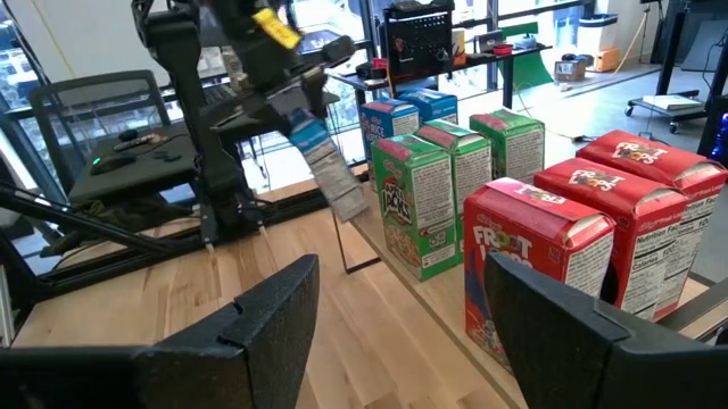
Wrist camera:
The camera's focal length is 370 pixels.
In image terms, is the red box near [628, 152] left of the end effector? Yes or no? No
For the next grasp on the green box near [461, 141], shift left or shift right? right
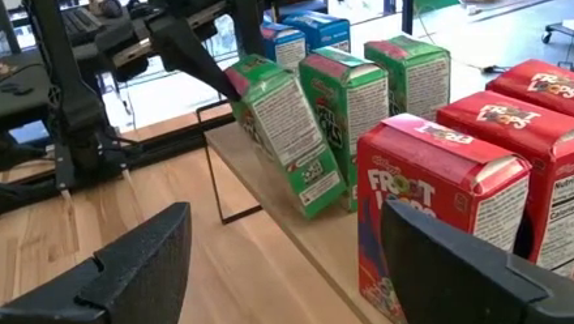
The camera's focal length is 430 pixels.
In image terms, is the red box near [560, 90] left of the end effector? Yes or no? No
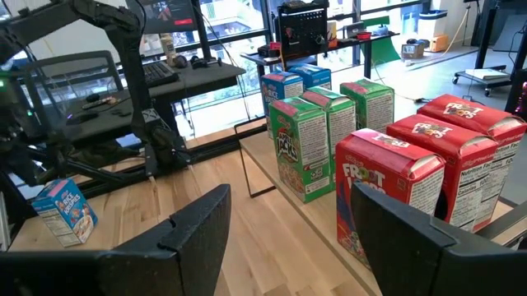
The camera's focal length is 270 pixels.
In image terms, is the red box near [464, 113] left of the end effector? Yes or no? No
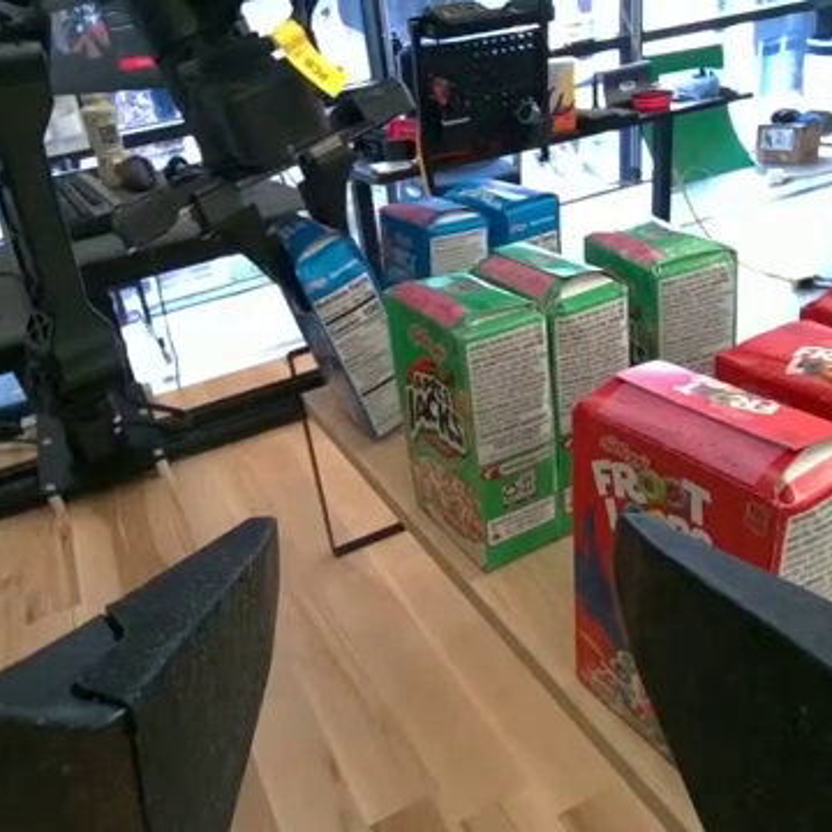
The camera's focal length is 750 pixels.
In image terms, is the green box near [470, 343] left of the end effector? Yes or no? No
